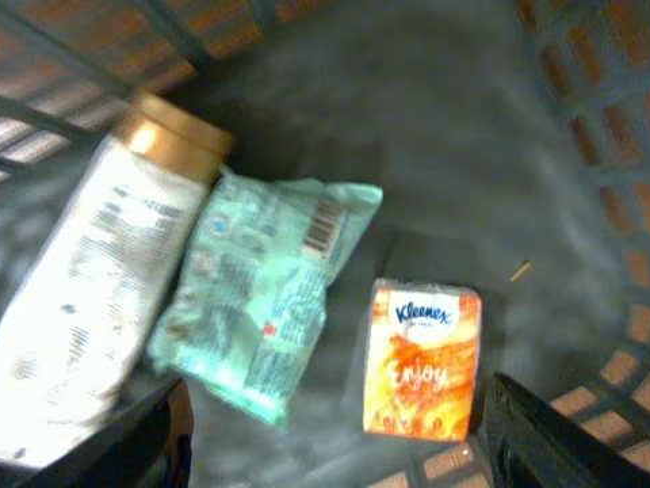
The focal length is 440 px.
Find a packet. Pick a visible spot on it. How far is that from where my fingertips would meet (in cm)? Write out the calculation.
Where the fingertips would meet: at (337, 401), depth ≈ 9.5 cm
Packet: at (278, 232), depth ≈ 20.3 cm
Forward = object depth − fingertip depth = 20.3 − 9.5 = 10.8 cm
Right of the fingertips ≈ -2.8 cm
Down from the fingertips ≈ -4.0 cm
Total distance = √(forward² + right² + down²) = √(10.8² + (-2.8)² + (-4.0)²) = 11.9 cm
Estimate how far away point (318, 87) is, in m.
0.228
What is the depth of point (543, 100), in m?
0.216
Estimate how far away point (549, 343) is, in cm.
24.2
